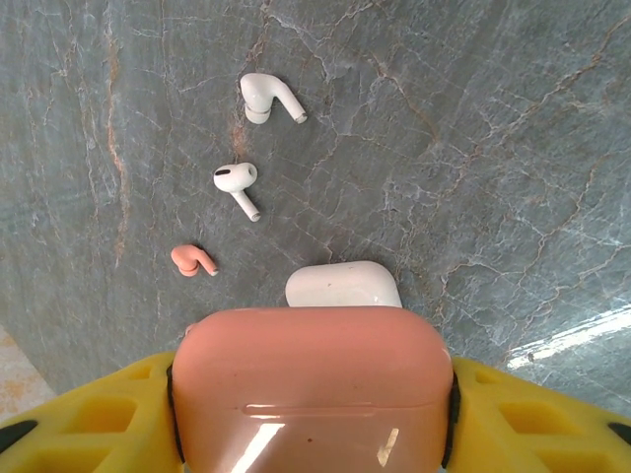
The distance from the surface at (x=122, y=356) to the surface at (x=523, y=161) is 385 millimeters.
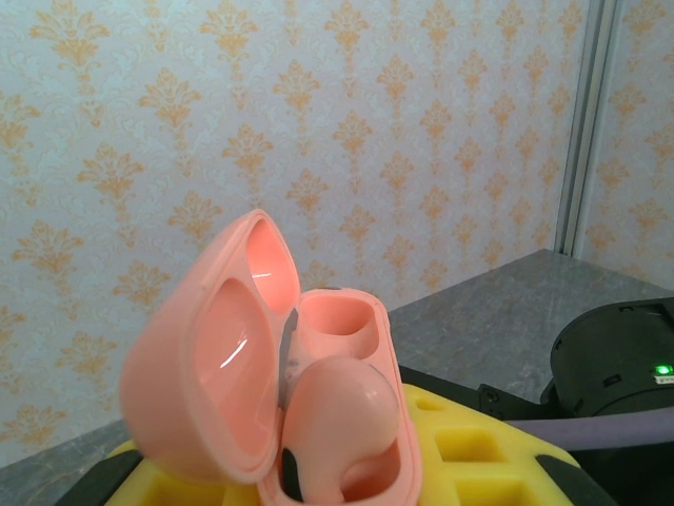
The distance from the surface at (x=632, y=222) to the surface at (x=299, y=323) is 856 millimeters.
